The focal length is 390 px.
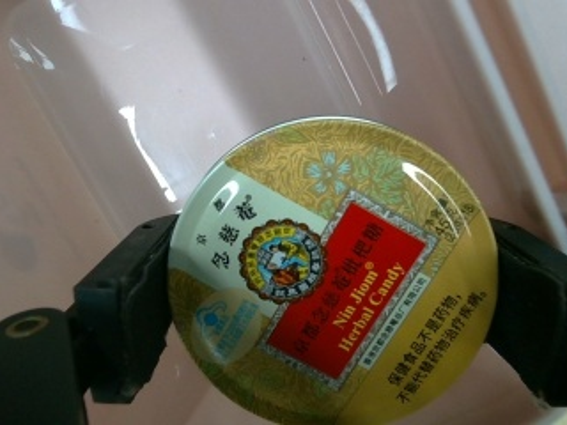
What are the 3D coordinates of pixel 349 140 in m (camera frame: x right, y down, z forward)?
(0.012, -0.013, 0.067)

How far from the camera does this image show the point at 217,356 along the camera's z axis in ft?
0.249

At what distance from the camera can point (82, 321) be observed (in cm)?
6.1

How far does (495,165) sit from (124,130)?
195mm

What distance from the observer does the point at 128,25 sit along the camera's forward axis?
0.633ft

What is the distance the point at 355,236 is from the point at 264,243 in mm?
16

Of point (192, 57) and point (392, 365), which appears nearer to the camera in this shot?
point (392, 365)

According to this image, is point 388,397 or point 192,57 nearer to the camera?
point 388,397

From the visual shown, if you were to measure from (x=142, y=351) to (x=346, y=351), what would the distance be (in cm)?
3.7

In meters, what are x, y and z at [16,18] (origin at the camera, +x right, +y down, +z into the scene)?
(-0.133, -0.097, 0.192)

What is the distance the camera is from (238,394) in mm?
77

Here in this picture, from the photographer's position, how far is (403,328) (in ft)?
0.236

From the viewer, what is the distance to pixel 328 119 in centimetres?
6.9

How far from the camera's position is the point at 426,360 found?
73 millimetres

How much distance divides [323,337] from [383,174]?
0.107 feet

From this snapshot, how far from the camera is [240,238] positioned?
7.1 centimetres
